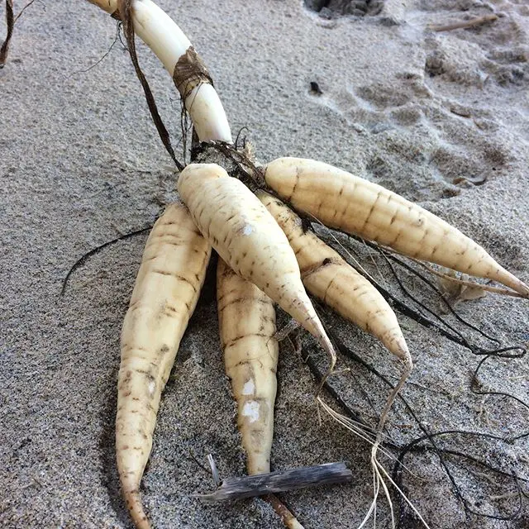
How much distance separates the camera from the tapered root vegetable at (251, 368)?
Close to 12 in.
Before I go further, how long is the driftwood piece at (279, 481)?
It's 2 in long.
